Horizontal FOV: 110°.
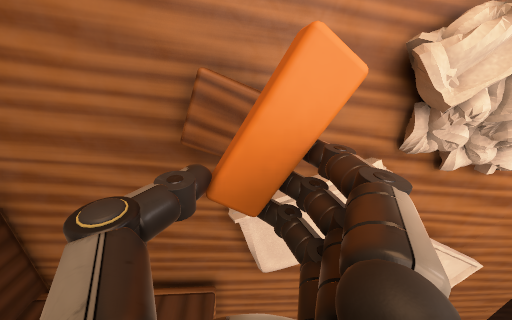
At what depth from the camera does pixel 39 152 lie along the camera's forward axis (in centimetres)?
33.6

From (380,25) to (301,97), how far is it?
0.319 meters

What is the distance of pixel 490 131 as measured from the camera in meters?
0.343

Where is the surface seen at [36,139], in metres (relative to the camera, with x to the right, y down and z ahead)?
(-0.395, -0.037, 0.326)

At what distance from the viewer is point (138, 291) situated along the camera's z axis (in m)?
0.062

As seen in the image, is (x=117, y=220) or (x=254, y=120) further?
(x=254, y=120)

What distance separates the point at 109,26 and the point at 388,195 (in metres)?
0.396

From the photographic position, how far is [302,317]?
89 mm

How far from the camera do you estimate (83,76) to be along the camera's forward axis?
29.2 cm

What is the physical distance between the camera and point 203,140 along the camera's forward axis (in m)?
0.306

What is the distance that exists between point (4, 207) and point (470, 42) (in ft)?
2.882

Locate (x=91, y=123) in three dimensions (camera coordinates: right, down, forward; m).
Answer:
(-0.294, -0.065, 0.324)

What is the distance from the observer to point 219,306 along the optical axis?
0.605 m

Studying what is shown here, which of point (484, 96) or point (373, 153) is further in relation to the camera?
point (373, 153)

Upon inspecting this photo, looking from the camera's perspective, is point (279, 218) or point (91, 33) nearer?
point (279, 218)

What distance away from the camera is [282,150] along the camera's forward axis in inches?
5.09

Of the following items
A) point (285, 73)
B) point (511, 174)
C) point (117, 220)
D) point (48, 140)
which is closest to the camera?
point (117, 220)

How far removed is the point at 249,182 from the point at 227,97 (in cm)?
18.7

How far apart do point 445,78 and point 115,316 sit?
451 mm

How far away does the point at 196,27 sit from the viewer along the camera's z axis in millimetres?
280

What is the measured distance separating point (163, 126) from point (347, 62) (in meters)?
0.323

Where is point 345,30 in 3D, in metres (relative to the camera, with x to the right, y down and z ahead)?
(0.149, -0.215, 0.301)

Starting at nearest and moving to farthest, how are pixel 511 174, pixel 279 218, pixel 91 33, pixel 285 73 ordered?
pixel 285 73 → pixel 279 218 → pixel 91 33 → pixel 511 174
